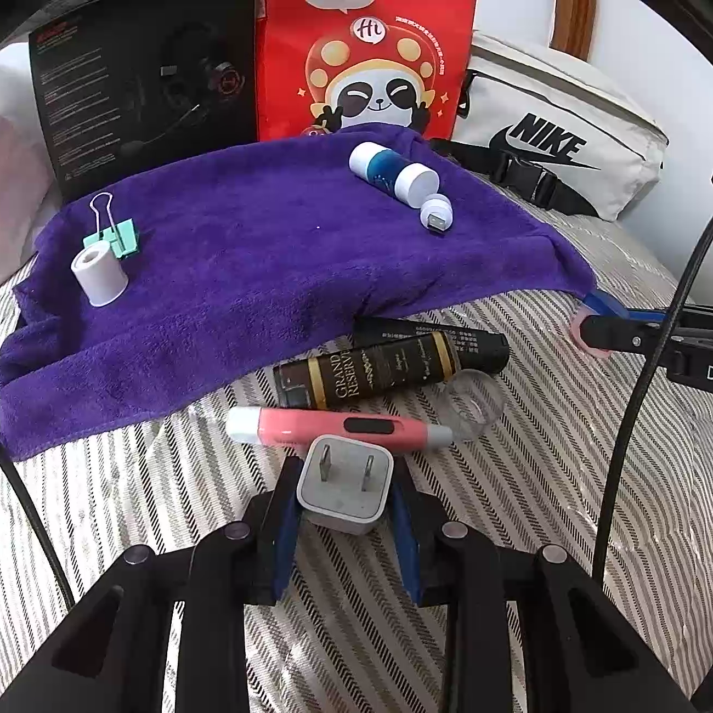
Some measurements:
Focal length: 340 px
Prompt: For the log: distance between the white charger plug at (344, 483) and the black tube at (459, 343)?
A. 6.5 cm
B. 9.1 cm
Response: B. 9.1 cm

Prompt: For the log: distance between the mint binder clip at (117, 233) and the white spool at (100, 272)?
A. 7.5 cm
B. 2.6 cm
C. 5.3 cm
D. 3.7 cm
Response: C. 5.3 cm

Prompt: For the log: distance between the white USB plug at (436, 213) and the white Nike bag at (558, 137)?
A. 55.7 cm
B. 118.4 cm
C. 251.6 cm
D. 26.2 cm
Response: D. 26.2 cm

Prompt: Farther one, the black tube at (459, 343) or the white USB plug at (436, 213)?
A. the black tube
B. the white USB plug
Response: B. the white USB plug

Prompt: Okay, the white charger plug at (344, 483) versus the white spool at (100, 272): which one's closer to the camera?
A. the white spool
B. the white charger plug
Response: B. the white charger plug

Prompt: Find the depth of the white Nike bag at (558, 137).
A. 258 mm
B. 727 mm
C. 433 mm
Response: A. 258 mm

